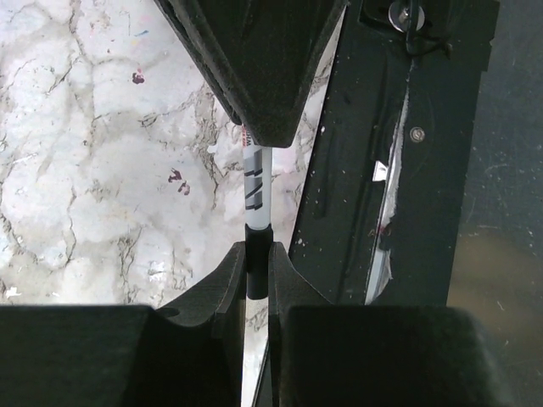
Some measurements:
What's the distance to the surface at 206,311 from the camera position?
Answer: 7.4cm.
Measure how far the surface at 222,205 and the surface at 346,291 are from each other.
Answer: 11.0cm.
Quick one: depth of the surface at 439,359?
Answer: 3.0cm.
how far away is the surface at 222,205 from the camera in this shot
Answer: 24.1cm.
what depth is the surface at 346,291 at
Answer: 24.4cm.
